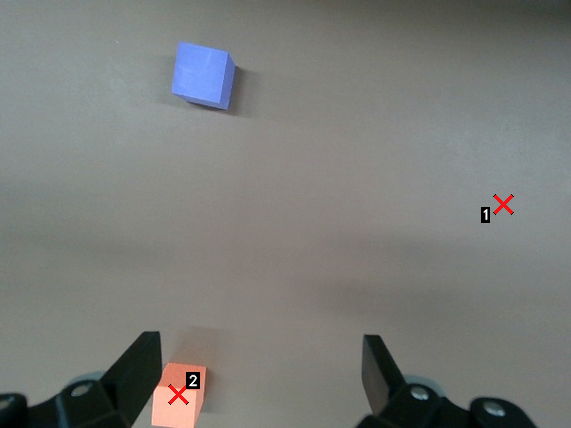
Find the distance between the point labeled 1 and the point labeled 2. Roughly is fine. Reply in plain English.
The actual distance between the point labeled 1 and the point labeled 2 is close to 54 centimetres.
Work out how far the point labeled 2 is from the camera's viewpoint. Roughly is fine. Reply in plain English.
The range from the camera to the point labeled 2 is 48 centimetres.
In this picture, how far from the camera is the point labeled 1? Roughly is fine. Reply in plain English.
Measured from the camera, the point labeled 1 is 50 centimetres away.
